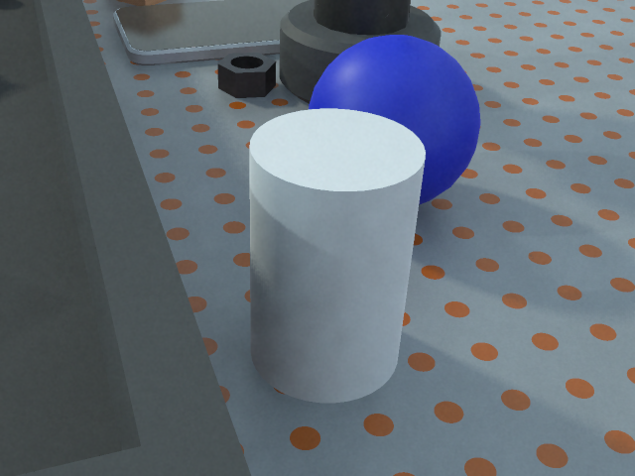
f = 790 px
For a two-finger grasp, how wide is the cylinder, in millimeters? 43 millimetres
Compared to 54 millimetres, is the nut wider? no
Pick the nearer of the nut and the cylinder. the cylinder
